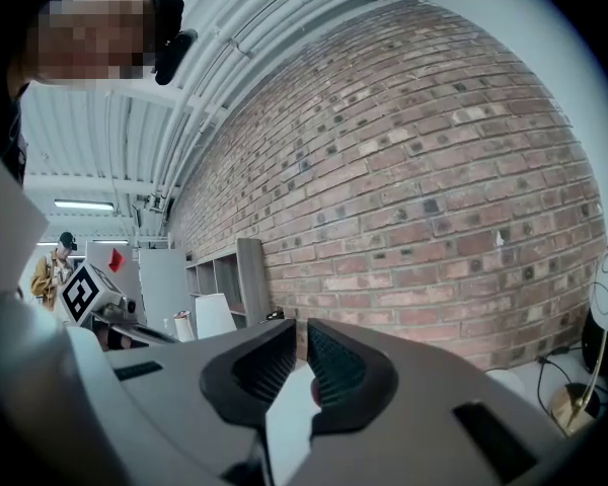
What's the distance to the point at 216,304 from the camera position? In inches, please.
19.2

camera to the point at 432,240 distance pls
In inches, please.
13.3

Can you measure the point at 216,304 to the point at 393,188? In inches, please.
27.5

depth of the point at 323,275
In inches, please.
20.9

Quick one: depth of the point at 220,214? In inches, please.
40.1

Can you tell me which is farther away, the point at 393,188 or the point at 225,213?
point at 225,213

